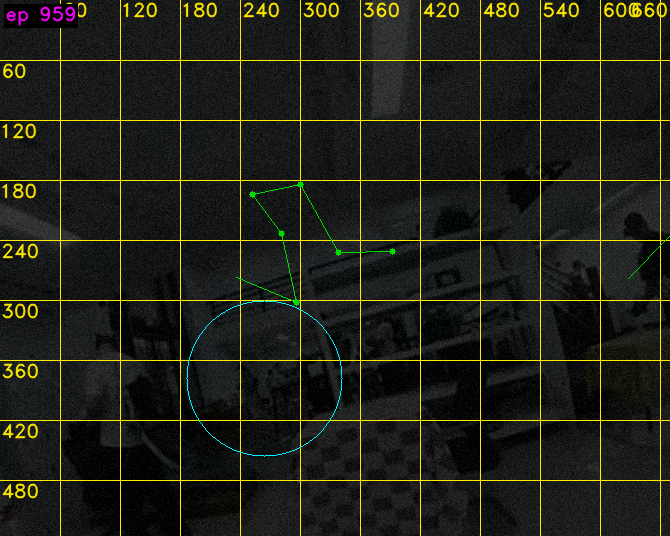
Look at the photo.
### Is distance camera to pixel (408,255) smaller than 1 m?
no

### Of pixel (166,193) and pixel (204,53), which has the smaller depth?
pixel (204,53)

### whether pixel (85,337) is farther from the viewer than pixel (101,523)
yes

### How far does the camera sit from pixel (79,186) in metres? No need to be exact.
2.3

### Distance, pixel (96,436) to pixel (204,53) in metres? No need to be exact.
3.1

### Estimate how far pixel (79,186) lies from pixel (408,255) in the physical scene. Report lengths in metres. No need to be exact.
2.8

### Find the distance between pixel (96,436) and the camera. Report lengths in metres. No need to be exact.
2.4

